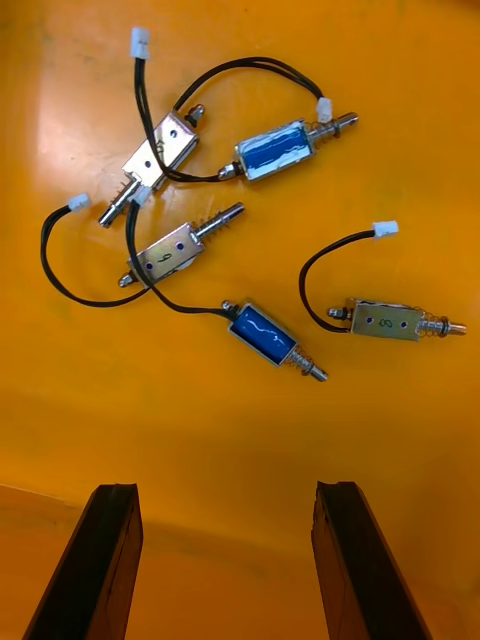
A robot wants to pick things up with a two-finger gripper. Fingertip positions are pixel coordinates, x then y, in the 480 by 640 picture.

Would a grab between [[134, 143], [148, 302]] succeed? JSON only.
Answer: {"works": false, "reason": "blocked"}

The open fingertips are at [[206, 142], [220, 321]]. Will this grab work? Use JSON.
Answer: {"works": false, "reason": "blocked"}

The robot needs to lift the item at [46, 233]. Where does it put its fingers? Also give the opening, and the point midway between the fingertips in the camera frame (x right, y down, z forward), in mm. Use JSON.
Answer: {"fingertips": [[37, 259], [225, 260]], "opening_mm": 81, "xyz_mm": [-42, -22, 168]}

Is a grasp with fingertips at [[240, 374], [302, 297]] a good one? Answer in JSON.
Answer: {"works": true}

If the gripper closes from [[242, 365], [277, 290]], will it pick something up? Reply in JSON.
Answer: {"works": true}

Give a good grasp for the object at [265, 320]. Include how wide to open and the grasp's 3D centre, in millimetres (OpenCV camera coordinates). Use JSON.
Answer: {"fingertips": [[246, 370], [299, 306]], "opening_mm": 38, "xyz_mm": [20, 13, 181]}

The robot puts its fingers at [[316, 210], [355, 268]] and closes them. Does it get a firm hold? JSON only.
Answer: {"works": true}

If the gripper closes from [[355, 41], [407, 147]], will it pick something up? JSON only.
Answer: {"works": false, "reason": "misses"}

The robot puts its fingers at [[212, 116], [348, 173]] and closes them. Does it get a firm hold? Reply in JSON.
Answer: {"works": false, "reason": "blocked"}

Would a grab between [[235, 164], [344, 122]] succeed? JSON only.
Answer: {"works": false, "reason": "too_narrow"}

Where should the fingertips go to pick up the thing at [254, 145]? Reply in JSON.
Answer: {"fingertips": [[264, 104], [307, 190]]}

